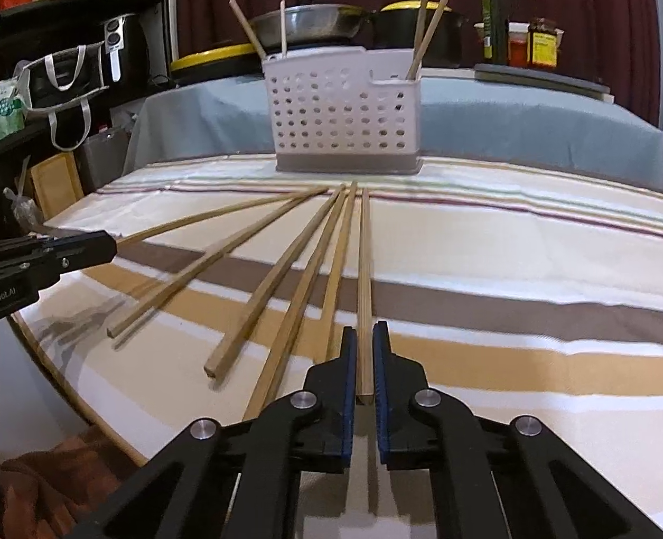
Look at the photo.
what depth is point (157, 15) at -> 836 millimetres
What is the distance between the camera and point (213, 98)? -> 663 millimetres
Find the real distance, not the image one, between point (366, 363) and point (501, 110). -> 504 millimetres
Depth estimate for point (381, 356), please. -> 102 millimetres
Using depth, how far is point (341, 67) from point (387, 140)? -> 98 millimetres
